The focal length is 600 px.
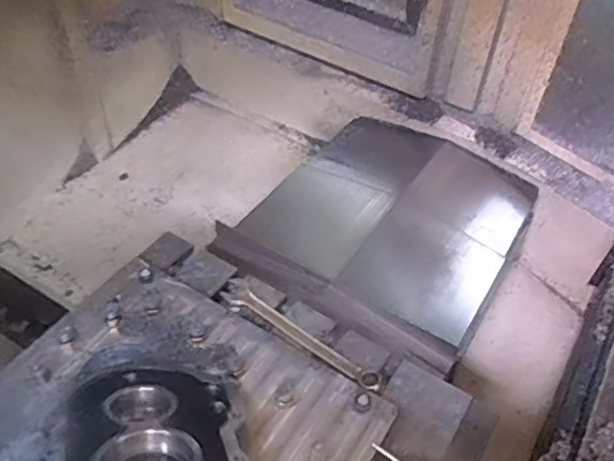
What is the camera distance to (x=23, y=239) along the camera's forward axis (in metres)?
1.792

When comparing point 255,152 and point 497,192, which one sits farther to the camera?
point 255,152

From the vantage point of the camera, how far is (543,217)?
153.4 centimetres

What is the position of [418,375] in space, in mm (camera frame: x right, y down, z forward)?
(171, 223, 921)

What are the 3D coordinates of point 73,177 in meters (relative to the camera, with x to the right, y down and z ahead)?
(-0.739, -0.168, 1.950)

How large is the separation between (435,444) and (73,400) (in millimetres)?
496

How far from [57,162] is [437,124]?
1.154 meters

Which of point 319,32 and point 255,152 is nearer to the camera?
point 319,32

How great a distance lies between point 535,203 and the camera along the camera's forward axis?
153.5 cm

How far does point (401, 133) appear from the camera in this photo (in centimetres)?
161.9

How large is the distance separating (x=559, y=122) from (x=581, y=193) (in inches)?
7.08

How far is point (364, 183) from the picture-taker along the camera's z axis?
1.437m

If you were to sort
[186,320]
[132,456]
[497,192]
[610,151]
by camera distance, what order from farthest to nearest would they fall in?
[497,192]
[610,151]
[186,320]
[132,456]

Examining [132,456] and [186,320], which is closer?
[132,456]

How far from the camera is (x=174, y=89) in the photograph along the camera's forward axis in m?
2.093

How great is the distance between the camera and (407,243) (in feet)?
4.217

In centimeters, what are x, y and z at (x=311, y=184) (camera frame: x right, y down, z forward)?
(1.1, -11.2, 148.5)

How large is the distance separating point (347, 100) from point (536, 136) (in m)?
0.569

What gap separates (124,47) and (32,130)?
359 millimetres

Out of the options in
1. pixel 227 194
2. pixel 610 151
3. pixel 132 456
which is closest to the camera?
pixel 132 456

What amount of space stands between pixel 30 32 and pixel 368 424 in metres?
1.362

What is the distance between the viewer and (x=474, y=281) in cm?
128.4

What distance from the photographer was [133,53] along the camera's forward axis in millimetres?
1956
